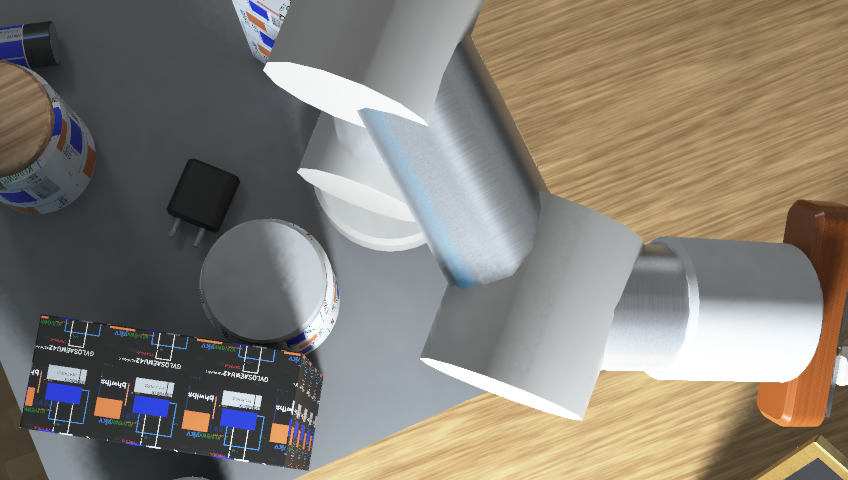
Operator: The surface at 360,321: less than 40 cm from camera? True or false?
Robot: False.
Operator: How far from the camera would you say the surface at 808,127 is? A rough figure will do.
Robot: Looking through the camera, the surface at 808,127 is about 111 cm away.
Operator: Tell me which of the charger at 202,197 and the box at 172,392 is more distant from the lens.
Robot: Of the charger at 202,197 and the box at 172,392, the camera is farther from the charger.
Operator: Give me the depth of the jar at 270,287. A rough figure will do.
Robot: In camera coordinates, the jar at 270,287 has a depth of 97 cm.
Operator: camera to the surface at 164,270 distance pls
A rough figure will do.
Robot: In this image, the depth of the surface at 164,270 is roughly 109 cm.
